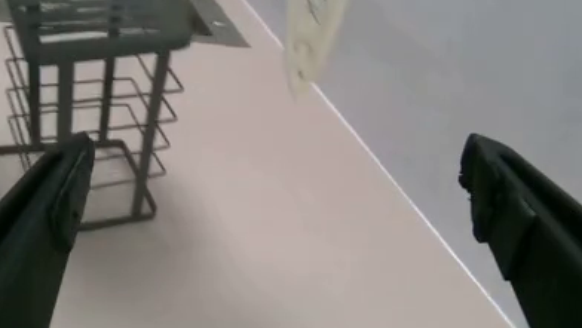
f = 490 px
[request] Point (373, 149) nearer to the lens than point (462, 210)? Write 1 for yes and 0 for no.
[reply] 0
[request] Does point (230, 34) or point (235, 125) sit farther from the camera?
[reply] point (230, 34)
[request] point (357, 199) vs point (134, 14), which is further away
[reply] point (357, 199)
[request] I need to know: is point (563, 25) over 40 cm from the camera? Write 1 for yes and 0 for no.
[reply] 1
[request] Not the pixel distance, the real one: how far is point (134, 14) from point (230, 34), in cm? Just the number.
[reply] 42.7
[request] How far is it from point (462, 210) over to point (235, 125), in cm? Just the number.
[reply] 29.2
